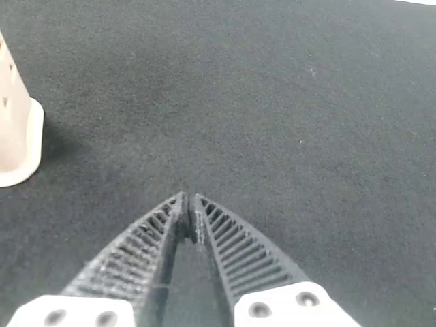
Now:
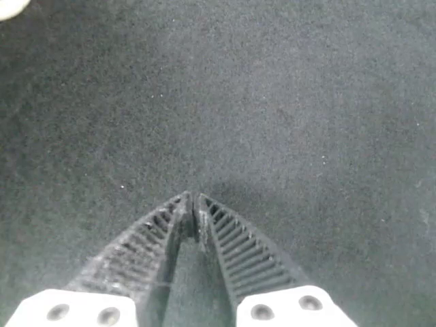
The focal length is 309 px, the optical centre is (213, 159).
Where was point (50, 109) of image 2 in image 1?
[43, 258]
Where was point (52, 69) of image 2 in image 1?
[48, 223]
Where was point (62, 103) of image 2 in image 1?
[53, 252]
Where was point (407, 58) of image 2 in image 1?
[334, 197]
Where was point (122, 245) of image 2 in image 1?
on the gripper
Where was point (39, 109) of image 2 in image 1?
[33, 258]
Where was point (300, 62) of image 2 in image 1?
[252, 205]
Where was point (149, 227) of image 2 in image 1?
on the gripper
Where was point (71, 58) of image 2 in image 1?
[66, 213]
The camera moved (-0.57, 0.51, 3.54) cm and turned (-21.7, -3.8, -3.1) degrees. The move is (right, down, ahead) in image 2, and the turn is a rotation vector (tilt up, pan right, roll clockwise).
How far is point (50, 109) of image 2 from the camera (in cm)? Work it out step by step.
In image 1: (43, 258)
Lens distortion: small
Corrected for the turn = (43, 258) rotated by (21.7, 3.8, 3.1) degrees = (73, 129)
Parallax in x = 73 - 50 = 23 px
Pixels from centre = 73 - 213 = -140 px
Depth = (focal length * move right - pixels from centre * move ahead) / parallax = (309 * (-0.57) - (-140) * 3.54) / 23 = (-176.13 - (-495.6)) / 23 = 319.47 / 23 = 13.9 cm
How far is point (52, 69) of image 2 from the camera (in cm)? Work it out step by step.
In image 1: (48, 223)
Lens distortion: small
Corrected for the turn = (48, 223) rotated by (21.7, 3.8, 3.1) degrees = (74, 96)
Parallax in y = 96 - 69 = 27 px
Pixels from centre = 96 - 159 = -63 px
Depth = (focal length * move down - pixels from centre * move ahead) / parallax = (309 * 0.51 - (-63) * 3.54) / 27 = (157.59 - (-223.02)) / 27 = 380.61 / 27 = 14.1 cm
